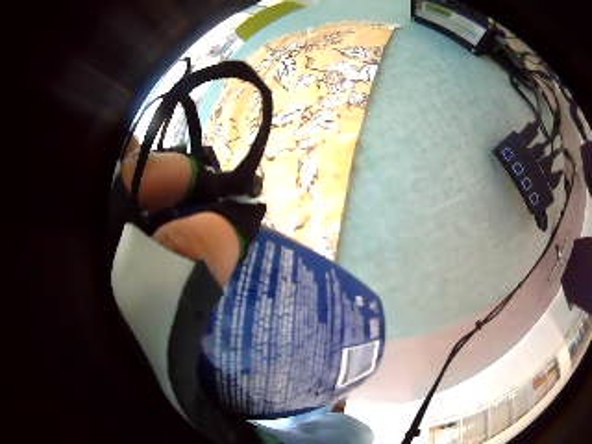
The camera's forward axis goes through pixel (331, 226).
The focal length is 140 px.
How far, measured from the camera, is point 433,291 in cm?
15.7

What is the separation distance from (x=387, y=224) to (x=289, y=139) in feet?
0.524

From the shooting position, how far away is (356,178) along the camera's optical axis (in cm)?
15.0

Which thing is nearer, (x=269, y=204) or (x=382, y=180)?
(x=382, y=180)

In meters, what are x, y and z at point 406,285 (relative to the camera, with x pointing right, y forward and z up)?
(0.103, 0.169, -0.081)

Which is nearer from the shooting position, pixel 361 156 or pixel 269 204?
pixel 361 156

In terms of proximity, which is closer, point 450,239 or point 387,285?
point 450,239

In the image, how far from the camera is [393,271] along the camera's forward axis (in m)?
0.170

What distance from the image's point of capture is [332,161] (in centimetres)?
14.7

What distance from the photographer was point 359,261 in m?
0.183

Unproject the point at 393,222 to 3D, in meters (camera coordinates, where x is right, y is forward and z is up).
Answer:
(0.070, 0.151, 0.005)

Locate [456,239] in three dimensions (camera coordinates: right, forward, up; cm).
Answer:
(14.6, 12.7, -1.5)

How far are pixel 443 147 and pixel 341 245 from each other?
0.167 meters

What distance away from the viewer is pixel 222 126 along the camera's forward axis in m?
0.186

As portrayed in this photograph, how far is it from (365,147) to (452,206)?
0.114 metres

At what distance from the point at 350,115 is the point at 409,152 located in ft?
0.241

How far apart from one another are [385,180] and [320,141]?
84 mm

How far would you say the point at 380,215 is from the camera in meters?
0.154

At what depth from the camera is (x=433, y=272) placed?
5.88 inches

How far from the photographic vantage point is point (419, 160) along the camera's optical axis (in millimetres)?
118

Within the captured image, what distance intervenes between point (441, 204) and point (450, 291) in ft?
0.429
